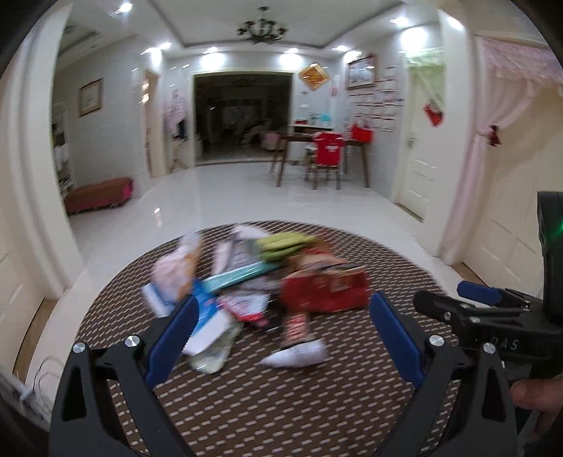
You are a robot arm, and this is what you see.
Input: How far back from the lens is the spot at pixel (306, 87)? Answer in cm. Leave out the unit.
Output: 379.6
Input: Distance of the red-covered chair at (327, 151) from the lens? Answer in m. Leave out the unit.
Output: 2.714
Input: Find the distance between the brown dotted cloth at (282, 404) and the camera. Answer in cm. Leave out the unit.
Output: 15.5
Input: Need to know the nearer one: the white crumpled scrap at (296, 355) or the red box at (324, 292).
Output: white crumpled scrap
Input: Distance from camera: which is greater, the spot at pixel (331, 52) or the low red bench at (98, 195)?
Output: spot at pixel (331, 52)
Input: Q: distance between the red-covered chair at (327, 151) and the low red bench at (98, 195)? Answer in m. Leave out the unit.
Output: 3.227
